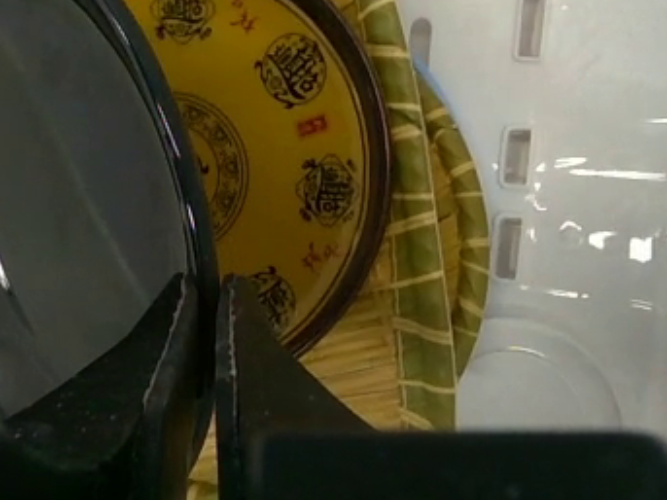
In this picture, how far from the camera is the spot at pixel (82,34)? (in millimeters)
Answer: It's about 144 mm away.
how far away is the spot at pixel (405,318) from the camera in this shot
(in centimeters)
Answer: I'd say 23.0 cm.
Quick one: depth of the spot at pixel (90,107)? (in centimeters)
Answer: I'd estimate 15.3 cm.
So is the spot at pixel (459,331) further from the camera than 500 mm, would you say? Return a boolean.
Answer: False
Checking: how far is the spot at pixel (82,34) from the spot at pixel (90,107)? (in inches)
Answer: About 0.6 in, straight-line.
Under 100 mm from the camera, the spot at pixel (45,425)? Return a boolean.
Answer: True
